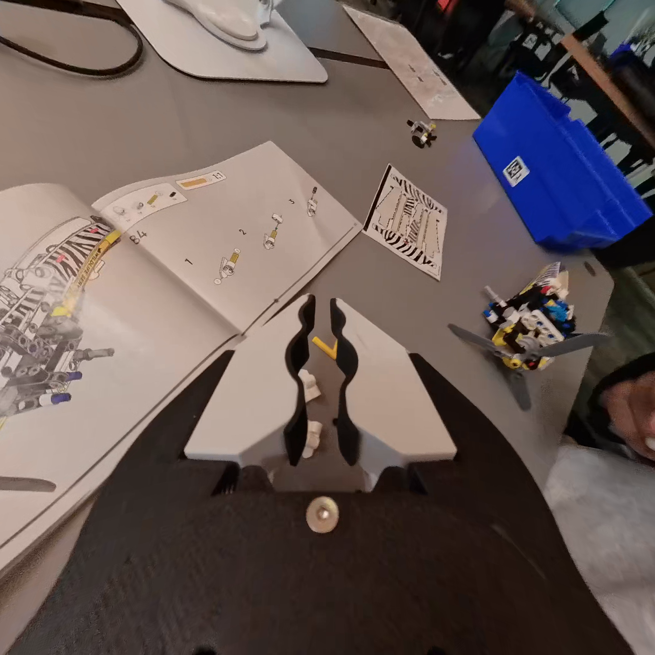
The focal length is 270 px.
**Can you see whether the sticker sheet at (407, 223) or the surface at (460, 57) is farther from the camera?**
The surface at (460, 57).

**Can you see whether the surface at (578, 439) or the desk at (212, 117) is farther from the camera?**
The surface at (578, 439).

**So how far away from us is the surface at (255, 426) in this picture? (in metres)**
0.070 metres.

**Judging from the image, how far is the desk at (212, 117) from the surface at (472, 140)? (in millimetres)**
514 millimetres.

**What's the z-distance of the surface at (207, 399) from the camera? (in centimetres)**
7.8 centimetres.

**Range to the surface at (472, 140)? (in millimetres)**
541 millimetres.

